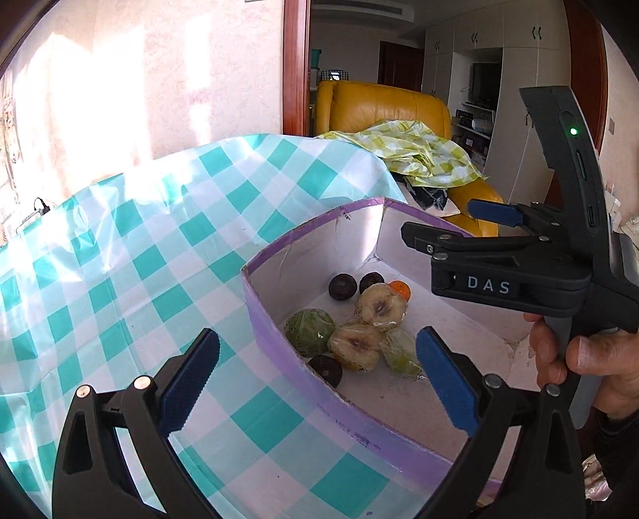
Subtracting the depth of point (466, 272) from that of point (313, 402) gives 5 inches.
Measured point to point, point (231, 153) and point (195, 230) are 8 inches apart.
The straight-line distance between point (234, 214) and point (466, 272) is 17 inches.
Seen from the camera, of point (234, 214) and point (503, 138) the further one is point (503, 138).
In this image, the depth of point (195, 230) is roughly 16 inches.
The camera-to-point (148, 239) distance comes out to 15 inches.
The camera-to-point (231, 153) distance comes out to 19 inches.
